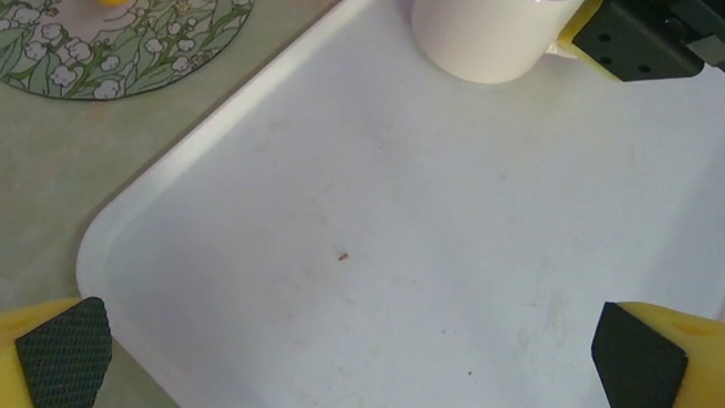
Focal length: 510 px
The separation between the fingertips and the floral coaster at (9,8) measures 11.4 in.
The white tray at (357,214) lies ahead of the gripper tips, along the gripper axis, by 5.4 in.
